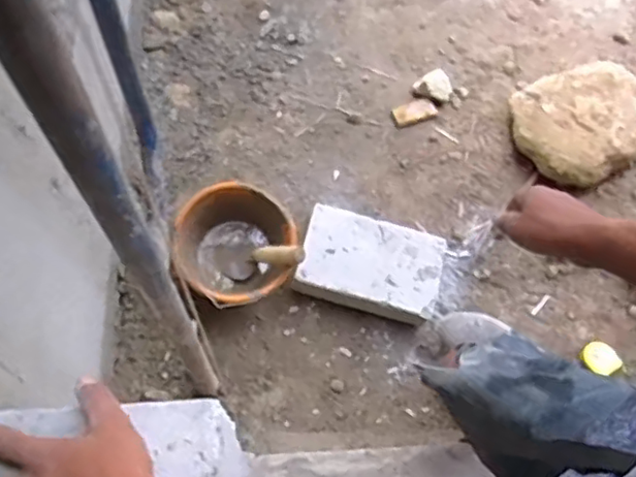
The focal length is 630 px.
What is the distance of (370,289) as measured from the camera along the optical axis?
137.7 centimetres

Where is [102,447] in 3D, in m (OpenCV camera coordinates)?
(-0.163, 0.158, 0.474)

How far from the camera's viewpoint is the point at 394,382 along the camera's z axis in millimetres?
1381

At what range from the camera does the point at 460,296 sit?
58.02 inches

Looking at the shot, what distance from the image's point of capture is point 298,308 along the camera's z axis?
1.431 metres

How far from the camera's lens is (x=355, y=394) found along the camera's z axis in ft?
4.464

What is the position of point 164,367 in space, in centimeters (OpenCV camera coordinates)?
(-31.9, 26.7, 130.6)

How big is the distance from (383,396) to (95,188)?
100.3cm

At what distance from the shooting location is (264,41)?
1.696 meters

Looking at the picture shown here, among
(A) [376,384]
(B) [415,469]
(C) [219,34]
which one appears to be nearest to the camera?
(B) [415,469]

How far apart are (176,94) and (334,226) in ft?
1.779

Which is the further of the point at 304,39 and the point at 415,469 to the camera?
the point at 304,39

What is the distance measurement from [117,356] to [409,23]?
119.9cm

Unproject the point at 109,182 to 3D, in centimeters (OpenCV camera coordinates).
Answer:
(-16.2, -4.4, 48.8)

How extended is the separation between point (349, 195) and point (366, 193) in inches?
1.63

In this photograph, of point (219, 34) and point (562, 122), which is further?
point (219, 34)

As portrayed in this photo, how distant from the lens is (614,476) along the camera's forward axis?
46.3 centimetres

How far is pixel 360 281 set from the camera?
54.32 inches

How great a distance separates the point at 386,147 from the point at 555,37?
61.2cm

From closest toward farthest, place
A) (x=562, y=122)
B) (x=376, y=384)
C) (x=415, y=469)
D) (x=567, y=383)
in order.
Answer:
(x=567, y=383), (x=415, y=469), (x=376, y=384), (x=562, y=122)

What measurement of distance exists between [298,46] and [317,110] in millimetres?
207

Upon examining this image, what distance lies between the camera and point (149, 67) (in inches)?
62.13

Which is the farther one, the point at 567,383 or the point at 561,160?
the point at 561,160
